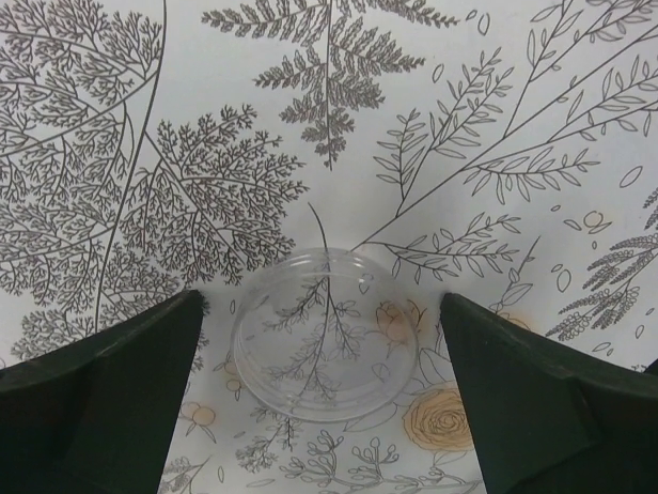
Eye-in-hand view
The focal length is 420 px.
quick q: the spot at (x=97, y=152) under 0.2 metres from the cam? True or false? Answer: True.
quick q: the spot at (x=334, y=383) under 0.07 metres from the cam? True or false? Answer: False.
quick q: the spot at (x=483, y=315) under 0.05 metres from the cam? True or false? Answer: False.
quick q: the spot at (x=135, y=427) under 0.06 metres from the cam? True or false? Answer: False.
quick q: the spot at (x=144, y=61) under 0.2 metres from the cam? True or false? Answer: True.
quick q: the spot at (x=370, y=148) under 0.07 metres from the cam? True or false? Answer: False.
